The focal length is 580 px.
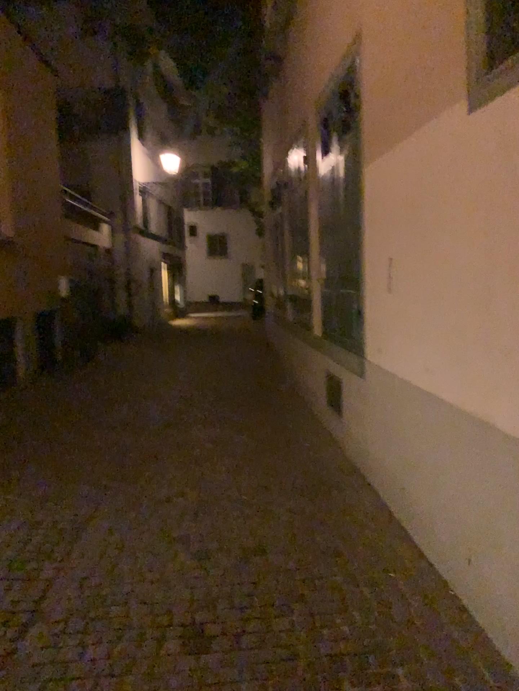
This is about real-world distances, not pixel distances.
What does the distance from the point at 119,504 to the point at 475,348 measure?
2.63 meters

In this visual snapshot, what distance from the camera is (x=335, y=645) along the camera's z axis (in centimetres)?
232

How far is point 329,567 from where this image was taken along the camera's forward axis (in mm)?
2908

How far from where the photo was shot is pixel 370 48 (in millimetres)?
3400

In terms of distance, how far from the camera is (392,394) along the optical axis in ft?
10.9

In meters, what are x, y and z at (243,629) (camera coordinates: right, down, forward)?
(-0.06, 1.24, 2.45)

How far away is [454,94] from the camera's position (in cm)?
231

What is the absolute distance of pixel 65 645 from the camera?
2.42 metres

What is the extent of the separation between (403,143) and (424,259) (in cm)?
66

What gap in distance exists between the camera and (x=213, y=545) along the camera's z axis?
3.22 m

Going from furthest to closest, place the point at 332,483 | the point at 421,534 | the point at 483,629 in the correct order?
the point at 332,483, the point at 421,534, the point at 483,629

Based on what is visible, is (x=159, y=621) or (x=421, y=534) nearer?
(x=159, y=621)

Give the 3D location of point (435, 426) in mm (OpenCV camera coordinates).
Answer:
(821, 412, 2670)

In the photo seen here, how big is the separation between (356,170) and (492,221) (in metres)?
2.05

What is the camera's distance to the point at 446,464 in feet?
8.39

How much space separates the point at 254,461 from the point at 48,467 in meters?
1.62

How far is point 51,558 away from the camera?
10.3 feet

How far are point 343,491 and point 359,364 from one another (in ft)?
3.22

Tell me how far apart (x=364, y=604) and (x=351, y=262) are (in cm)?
247

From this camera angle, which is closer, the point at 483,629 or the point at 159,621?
the point at 483,629

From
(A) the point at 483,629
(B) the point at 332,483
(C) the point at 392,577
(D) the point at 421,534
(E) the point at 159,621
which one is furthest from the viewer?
(B) the point at 332,483

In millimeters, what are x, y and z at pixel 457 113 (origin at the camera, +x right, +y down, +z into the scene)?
(796, -902, 2309)
